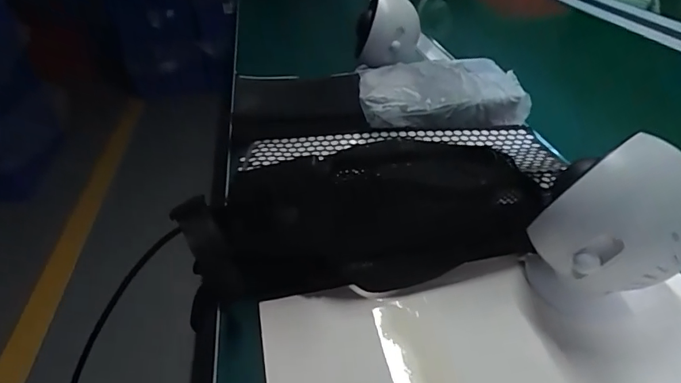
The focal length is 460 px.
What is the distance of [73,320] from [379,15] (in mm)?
1999

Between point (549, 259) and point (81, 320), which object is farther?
point (81, 320)

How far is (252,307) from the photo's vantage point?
376mm

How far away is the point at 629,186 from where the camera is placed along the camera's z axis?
0.30m

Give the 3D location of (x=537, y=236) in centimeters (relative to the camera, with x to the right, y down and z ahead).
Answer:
(14.6, 3.3, 34.1)

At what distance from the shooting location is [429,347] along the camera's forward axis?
0.35 m

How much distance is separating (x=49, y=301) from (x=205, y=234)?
2.04 metres

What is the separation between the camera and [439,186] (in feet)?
1.29

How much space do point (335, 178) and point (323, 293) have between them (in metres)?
0.10

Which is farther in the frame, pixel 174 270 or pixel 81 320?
pixel 81 320

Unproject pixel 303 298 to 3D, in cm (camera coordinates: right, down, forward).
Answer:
(-3.1, 9.0, 38.5)

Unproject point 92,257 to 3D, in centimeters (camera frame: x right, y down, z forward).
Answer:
(-112.3, 29.9, 208.4)

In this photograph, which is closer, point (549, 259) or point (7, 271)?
point (549, 259)

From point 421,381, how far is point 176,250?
288mm

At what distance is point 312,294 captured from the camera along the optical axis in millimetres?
387

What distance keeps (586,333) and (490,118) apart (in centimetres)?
32.3

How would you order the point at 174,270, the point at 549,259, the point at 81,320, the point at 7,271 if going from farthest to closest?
the point at 81,320, the point at 7,271, the point at 174,270, the point at 549,259

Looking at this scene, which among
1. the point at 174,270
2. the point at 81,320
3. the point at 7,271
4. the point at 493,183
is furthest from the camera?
the point at 81,320

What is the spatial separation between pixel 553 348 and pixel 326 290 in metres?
0.18

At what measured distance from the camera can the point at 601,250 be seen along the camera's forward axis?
0.30 metres

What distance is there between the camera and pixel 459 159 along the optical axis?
39.7cm

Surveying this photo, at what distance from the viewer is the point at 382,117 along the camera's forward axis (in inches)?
22.40

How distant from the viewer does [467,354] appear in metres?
0.34
